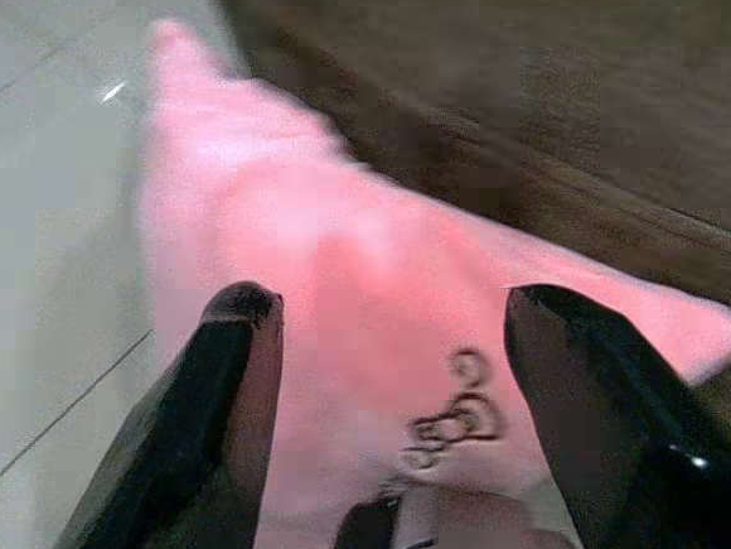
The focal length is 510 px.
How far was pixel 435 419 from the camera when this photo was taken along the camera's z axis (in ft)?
0.528

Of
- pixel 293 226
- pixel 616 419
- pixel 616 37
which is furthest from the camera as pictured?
pixel 293 226

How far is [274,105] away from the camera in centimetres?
24.6

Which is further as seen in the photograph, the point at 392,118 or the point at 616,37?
the point at 392,118

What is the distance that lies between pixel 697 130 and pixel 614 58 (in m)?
0.032

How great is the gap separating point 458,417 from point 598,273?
0.242ft

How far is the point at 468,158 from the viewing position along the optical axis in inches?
7.37

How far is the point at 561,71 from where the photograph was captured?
0.520 ft

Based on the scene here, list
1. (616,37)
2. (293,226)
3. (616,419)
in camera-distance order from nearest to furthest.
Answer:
(616,419) < (616,37) < (293,226)

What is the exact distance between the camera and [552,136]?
0.544ft

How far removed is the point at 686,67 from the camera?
0.145m

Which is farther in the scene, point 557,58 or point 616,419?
point 557,58

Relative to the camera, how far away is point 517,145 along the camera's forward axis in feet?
0.570

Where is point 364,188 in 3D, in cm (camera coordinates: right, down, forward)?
(0.0, -3.5, 20.7)

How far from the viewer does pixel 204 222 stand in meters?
0.223

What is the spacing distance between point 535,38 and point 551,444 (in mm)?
130

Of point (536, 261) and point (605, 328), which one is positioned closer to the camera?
point (605, 328)

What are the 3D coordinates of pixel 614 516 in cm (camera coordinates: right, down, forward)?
(3.4, 3.3, 6.9)

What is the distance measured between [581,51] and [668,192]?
0.051 meters

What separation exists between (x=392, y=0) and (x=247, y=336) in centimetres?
15.6

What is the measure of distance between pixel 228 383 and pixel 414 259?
0.122 metres

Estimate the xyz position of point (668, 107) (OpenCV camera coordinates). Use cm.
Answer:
(8.9, -4.9, 14.7)

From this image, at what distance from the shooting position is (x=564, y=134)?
0.163 metres
